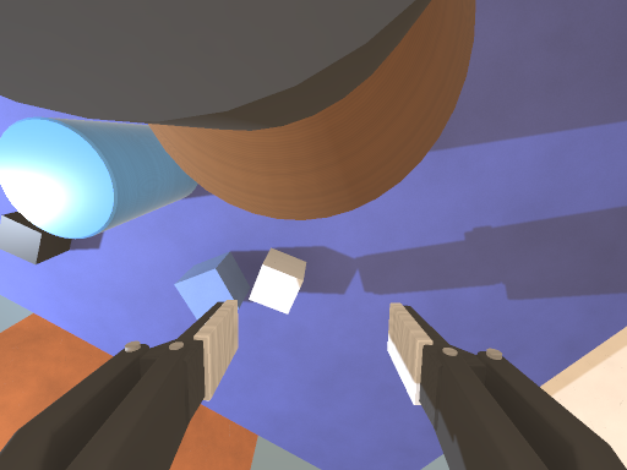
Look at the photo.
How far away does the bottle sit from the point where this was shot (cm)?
0.9 centimeters
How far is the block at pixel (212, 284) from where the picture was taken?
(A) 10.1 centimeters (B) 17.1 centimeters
B
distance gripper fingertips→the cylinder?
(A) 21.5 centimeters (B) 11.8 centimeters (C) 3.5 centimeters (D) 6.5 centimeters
B
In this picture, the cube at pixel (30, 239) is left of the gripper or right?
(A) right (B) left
B
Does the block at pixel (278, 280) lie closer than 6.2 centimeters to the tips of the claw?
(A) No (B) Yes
B
